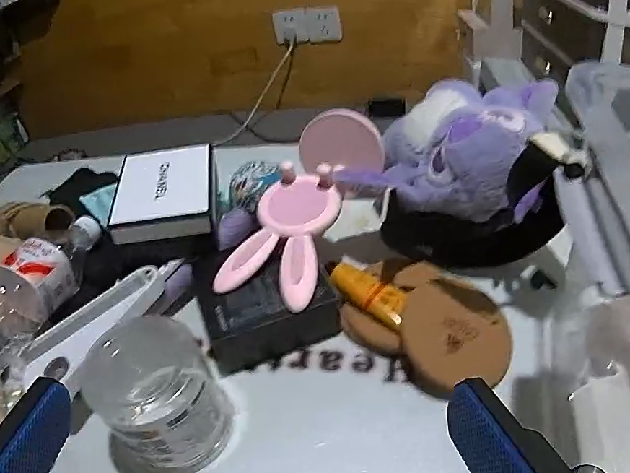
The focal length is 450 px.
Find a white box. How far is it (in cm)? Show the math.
Pixel: (163, 198)
Edge pixels: (113, 200), (214, 188)
Span in pixels = √((214 − 113)² + (200 − 188)²) = 102 px
Actual span ≈ 9.3 cm
Depth = focal length × actual span / span in pixels = 450 × 9.3 / 102 = 41.0 cm
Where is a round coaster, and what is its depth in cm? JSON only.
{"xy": [456, 335], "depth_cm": 30.5}
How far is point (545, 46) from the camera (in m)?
0.569
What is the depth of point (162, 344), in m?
0.275
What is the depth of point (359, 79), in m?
1.061
